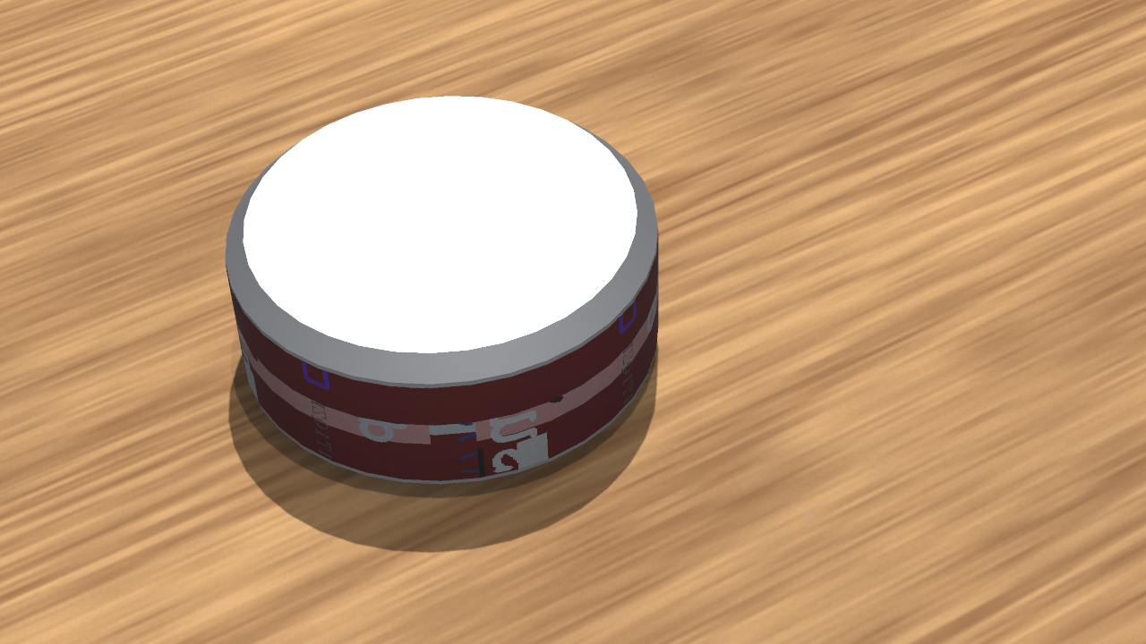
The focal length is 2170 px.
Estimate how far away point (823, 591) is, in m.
0.40
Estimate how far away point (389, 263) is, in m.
0.41
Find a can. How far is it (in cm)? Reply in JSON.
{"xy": [446, 289], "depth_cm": 40.7}
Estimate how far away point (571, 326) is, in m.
0.40
